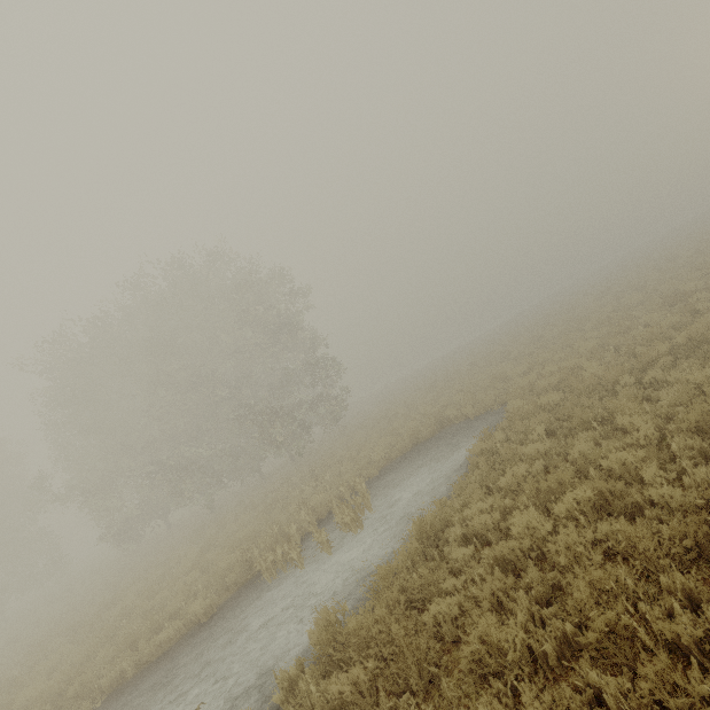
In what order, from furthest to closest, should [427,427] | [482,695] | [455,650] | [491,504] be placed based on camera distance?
1. [427,427]
2. [491,504]
3. [455,650]
4. [482,695]

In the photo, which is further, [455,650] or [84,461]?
[84,461]

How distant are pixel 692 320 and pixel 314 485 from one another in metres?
14.9

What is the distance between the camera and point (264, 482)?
27341 mm

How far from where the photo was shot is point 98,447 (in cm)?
2826

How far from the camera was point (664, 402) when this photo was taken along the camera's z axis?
7368 millimetres

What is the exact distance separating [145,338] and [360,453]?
16.8 m

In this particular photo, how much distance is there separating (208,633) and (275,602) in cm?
203

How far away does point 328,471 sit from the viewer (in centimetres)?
1691

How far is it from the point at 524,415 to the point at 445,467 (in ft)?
9.85

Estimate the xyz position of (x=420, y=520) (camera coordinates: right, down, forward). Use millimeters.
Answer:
(1285, 3258, 7184)

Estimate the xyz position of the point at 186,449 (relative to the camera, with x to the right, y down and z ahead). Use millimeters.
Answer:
(-10703, 6027, 23343)

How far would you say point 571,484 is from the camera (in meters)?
6.26

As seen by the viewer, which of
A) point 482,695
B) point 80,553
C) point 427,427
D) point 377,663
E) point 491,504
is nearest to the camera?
point 482,695

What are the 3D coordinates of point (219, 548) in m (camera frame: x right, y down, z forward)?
(-5.84, 8.40, 15.84)

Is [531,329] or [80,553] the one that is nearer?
[531,329]

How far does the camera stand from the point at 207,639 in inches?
354

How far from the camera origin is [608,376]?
9.61 m

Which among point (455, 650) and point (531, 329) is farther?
point (531, 329)

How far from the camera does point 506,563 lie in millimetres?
5594

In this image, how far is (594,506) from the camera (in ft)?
18.7

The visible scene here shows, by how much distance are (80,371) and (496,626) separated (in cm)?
2857

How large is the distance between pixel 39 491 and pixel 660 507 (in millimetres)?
32152
